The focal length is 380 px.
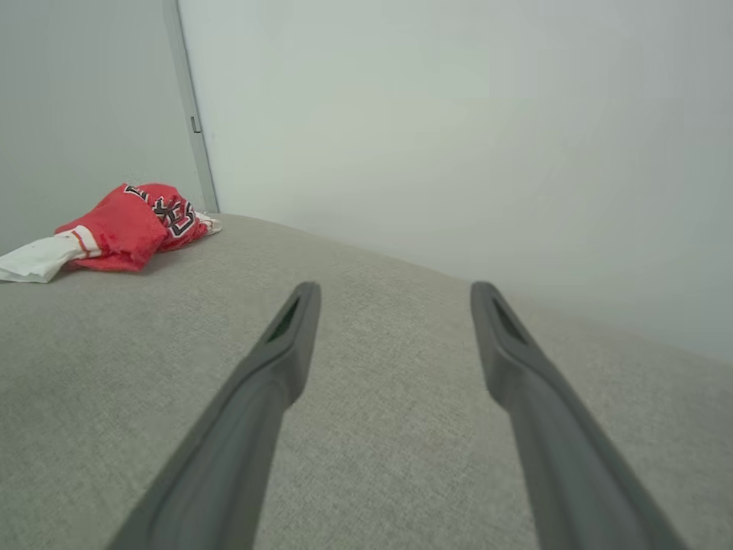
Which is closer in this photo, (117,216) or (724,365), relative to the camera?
(724,365)

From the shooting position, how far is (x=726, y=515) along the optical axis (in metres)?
0.163

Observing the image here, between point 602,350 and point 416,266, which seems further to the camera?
point 416,266

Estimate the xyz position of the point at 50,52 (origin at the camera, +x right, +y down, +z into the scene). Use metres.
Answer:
(-0.549, -0.387, 0.648)

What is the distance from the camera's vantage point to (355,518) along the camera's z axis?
0.173m

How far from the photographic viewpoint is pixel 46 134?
2.234 ft

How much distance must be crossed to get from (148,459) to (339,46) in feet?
1.979

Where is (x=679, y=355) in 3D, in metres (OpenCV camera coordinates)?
(0.258, 0.067, 0.286)

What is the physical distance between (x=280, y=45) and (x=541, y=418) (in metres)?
0.752

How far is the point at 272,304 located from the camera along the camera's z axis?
336mm

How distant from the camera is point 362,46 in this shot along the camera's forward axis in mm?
560

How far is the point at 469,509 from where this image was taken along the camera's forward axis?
174mm

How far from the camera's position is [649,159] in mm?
390

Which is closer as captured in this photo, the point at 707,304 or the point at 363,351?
the point at 363,351

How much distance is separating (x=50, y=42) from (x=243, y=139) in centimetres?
34.9

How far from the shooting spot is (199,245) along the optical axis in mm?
473

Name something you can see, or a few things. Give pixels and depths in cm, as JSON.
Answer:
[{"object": "garment", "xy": [117, 230], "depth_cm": 41.5}]

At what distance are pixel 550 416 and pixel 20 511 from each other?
10.03 inches
